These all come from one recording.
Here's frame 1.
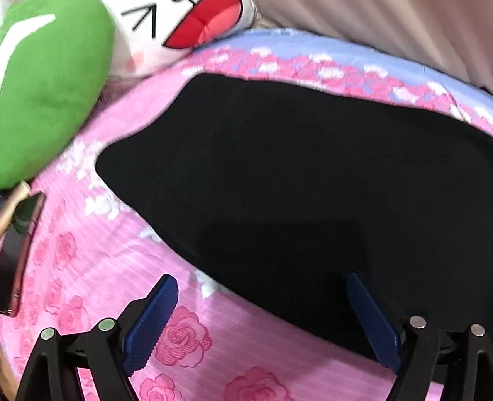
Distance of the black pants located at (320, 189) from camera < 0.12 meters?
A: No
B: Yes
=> A: No
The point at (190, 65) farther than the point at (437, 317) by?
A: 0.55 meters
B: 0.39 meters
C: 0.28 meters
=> C: 0.28 meters
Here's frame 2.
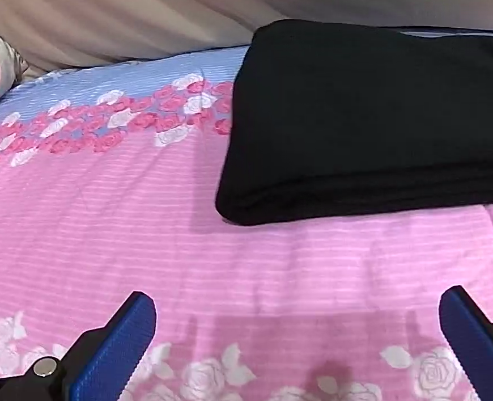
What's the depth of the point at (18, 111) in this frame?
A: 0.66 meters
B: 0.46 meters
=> B: 0.46 meters
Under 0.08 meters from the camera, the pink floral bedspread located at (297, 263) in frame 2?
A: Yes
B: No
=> B: No
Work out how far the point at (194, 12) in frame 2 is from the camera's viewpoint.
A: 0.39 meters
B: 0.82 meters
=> A: 0.39 meters
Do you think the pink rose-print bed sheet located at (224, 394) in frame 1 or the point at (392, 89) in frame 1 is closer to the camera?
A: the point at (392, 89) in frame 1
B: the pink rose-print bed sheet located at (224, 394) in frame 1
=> B: the pink rose-print bed sheet located at (224, 394) in frame 1
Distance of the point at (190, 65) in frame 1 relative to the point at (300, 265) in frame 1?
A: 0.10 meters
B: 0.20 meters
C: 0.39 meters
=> C: 0.39 meters
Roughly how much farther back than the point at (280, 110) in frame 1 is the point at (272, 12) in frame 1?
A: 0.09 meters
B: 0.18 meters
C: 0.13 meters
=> B: 0.18 meters
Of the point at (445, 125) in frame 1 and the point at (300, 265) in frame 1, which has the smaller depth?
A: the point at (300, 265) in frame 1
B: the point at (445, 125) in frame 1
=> A: the point at (300, 265) in frame 1
